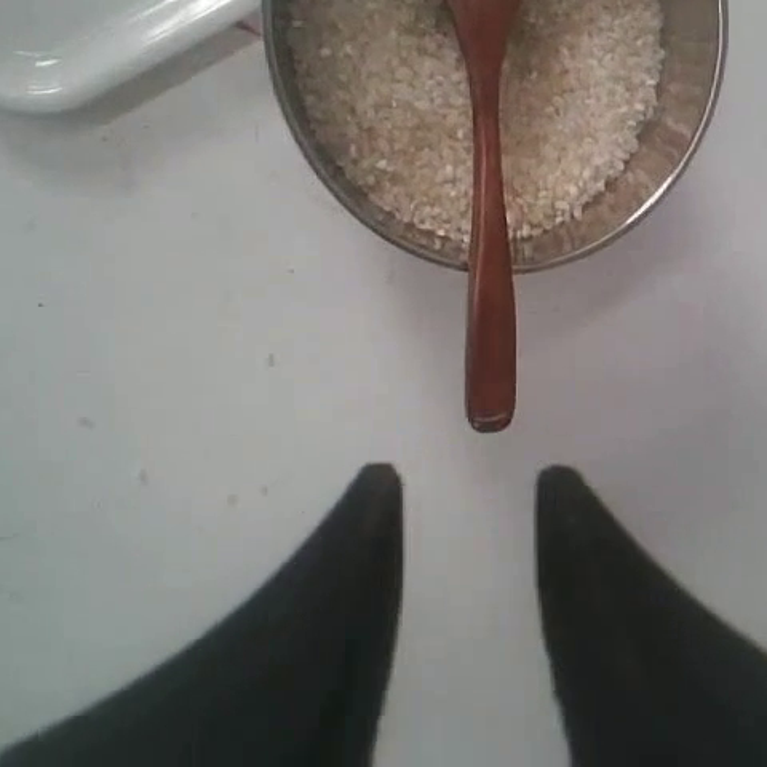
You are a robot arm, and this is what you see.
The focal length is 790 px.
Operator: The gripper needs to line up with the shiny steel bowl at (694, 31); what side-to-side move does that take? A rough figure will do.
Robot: 8 centimetres right.
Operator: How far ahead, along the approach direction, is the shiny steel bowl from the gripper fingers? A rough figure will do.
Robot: 18 centimetres.
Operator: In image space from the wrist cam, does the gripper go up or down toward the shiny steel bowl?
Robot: Up.
